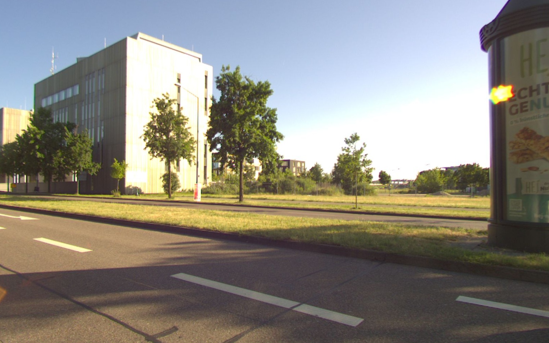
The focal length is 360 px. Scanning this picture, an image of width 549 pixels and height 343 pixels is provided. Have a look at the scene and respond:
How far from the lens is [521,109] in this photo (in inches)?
276

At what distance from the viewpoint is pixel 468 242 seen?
8090mm

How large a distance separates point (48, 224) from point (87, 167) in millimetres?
39409

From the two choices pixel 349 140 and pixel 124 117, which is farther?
pixel 124 117

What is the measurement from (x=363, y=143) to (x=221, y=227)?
15613 millimetres

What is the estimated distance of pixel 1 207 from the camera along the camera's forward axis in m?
19.8

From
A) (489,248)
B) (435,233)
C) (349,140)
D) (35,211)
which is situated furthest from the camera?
(349,140)

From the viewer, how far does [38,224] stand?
12.4 m

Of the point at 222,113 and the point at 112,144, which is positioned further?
the point at 112,144

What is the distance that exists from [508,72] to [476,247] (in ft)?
10.8

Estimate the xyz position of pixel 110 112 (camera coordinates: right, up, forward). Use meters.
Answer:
(-26.25, 9.16, 55.49)

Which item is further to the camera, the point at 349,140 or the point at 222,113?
the point at 222,113

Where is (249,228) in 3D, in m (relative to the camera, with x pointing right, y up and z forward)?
(-0.67, -1.47, 9.55)

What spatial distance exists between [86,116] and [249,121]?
46.3 metres

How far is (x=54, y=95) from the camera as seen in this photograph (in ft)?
226

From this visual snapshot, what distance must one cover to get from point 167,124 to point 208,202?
325 inches

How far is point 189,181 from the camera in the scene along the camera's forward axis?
205 feet

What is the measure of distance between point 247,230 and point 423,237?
4029mm

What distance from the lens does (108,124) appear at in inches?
2197

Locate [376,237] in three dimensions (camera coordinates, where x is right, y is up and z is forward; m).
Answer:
(2.19, -1.38, 8.00)

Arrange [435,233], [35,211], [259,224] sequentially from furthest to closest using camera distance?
[35,211] → [259,224] → [435,233]

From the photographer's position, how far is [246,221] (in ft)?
36.1

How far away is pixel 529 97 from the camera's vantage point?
6.95m
